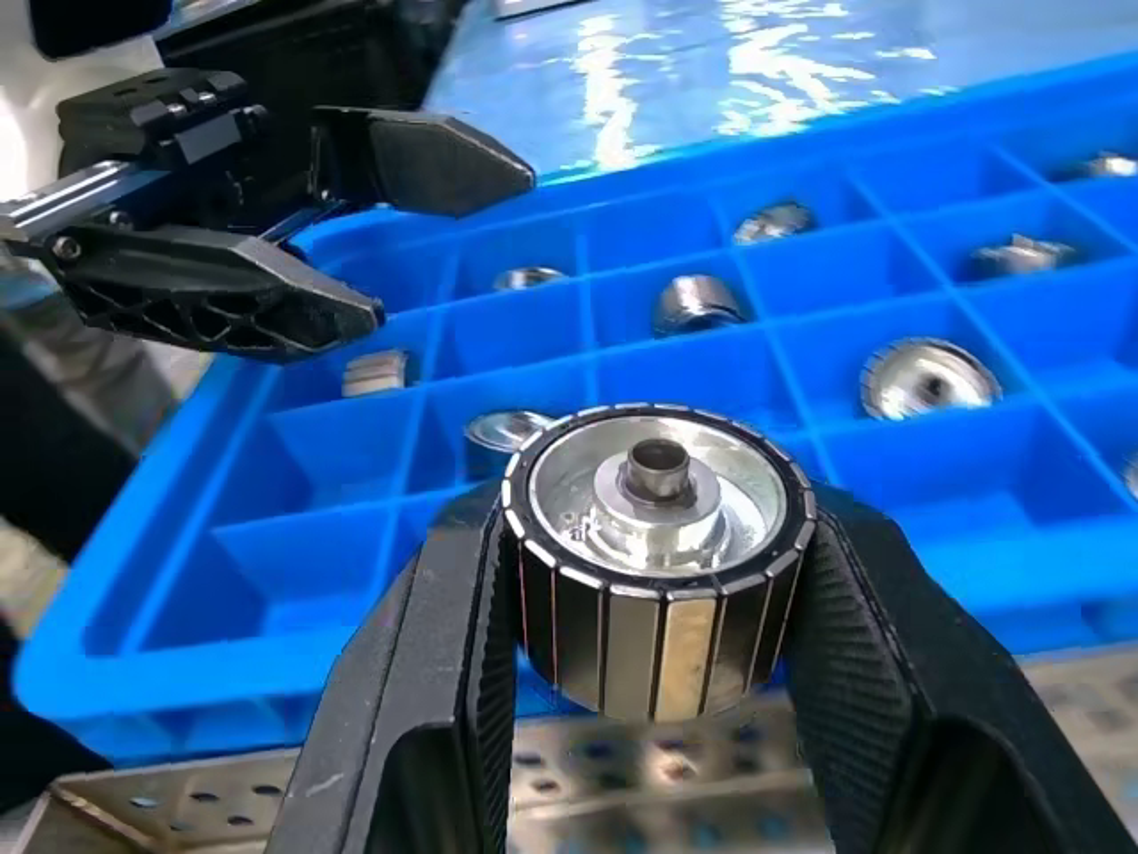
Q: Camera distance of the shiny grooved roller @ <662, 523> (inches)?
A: 3.0
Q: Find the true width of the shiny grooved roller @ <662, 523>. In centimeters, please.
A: 3.1
